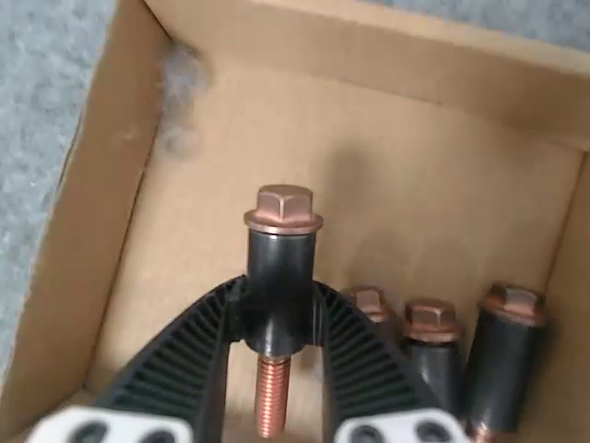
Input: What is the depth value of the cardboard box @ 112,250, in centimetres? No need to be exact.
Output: 16 centimetres
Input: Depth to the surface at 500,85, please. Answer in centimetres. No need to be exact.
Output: 13 centimetres
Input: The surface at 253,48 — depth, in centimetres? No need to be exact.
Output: 16 centimetres
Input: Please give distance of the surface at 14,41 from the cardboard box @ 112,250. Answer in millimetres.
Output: 117 millimetres
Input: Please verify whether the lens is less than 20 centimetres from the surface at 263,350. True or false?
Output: true
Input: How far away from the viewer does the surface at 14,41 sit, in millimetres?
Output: 190 millimetres
